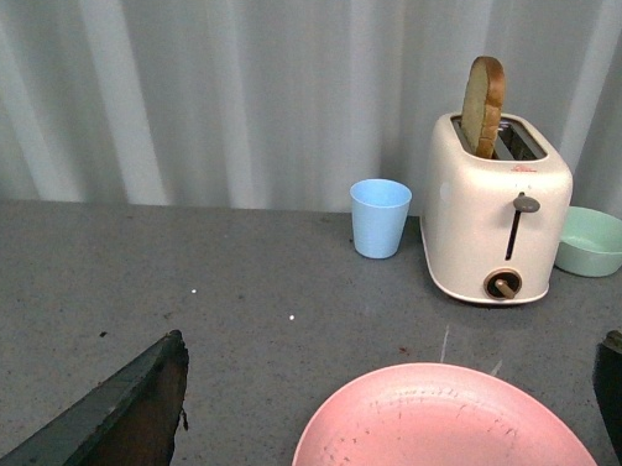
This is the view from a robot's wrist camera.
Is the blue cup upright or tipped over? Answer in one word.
Upright

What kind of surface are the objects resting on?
A dark grey tabletop

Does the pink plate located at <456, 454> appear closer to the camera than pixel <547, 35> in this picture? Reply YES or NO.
YES

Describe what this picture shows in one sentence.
A cream toaster with a slice of bread sticking out of it stands on a dark grey surface with a blue cup, a pale green bowl and a pink plate, in front of a light grey curtain, with dark gripper fingers at the edges.

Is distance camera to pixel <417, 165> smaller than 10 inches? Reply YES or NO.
NO

